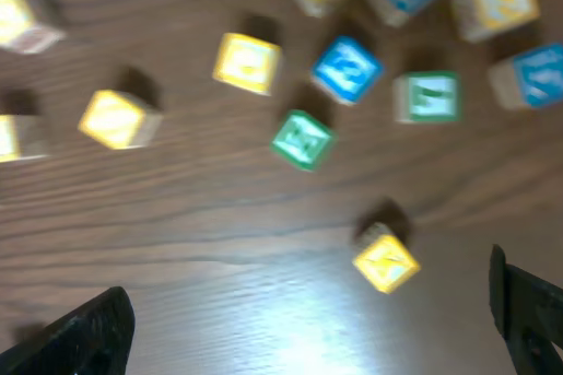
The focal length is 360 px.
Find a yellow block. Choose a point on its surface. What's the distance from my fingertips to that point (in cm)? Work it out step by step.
Where the fingertips would meet: at (299, 307), depth ≈ 9.5 cm
Yellow block: at (385, 264), depth ≈ 23.6 cm
Forward = object depth - fingertip depth = 23.6 - 9.5 = 14.1 cm
Right of the fingertips ≈ 5.7 cm
Down from the fingertips ≈ 2.3 cm
Straight-line distance = sqrt(forward^2 + right^2 + down^2) = sqrt(14.1^2 + 5.7^2 + 2.3^2) = 15.4 cm
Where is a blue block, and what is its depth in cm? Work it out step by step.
Location: (546, 70)
Opposite edges: (537, 48), (555, 102)
Apparent size = sqrt((555 - 537)^2 + (102 - 48)^2) = 57 px
Real size ≈ 3.5 cm
Depth = focal length * real size / apparent size = 360 * 3.5 / 57 = 22.1 cm
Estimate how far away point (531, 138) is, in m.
0.25
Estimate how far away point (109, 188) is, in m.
0.27
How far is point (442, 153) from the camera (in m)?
0.26
